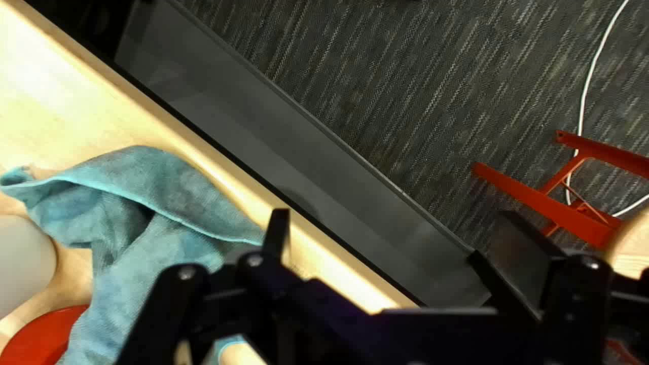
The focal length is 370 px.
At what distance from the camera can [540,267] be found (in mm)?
127

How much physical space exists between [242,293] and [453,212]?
1.362 m

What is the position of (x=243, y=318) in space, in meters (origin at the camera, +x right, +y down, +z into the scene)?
(-0.025, 0.042, 0.114)

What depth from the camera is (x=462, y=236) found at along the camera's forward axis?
1394mm

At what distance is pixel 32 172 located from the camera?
13.32 inches

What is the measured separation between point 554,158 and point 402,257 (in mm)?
642

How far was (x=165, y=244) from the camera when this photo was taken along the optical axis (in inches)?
11.40

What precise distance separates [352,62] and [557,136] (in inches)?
29.08

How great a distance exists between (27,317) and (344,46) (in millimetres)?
1132

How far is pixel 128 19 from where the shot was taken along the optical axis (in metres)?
1.288

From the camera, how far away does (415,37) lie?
1244 millimetres

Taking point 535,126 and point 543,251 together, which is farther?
point 535,126

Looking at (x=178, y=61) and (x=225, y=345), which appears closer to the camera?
(x=225, y=345)

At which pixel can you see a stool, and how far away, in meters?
[548,203], 0.866 meters

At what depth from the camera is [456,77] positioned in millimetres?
1266

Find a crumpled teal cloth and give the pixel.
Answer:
[147, 203]

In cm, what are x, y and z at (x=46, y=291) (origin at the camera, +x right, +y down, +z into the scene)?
(-26.9, 10.6, 35.9)

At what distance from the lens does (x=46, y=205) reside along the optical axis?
11.87 inches

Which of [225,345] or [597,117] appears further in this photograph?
[597,117]
